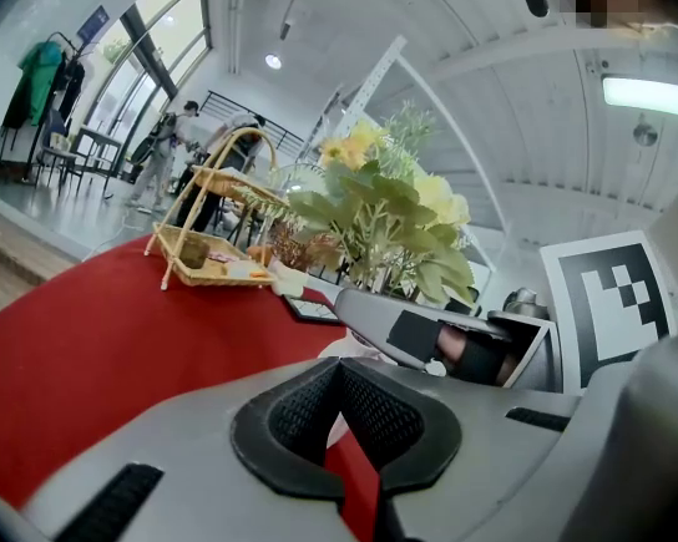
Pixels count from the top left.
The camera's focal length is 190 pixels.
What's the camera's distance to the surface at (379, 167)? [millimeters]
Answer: About 133 mm from the camera.
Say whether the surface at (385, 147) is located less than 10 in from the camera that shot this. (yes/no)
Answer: Yes
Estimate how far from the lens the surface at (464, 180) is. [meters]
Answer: 1.193 m from the camera.
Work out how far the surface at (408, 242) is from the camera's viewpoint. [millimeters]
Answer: 139 mm or so.
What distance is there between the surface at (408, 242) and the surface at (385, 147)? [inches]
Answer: Close to 3.2 in.
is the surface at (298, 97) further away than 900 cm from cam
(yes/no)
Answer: No
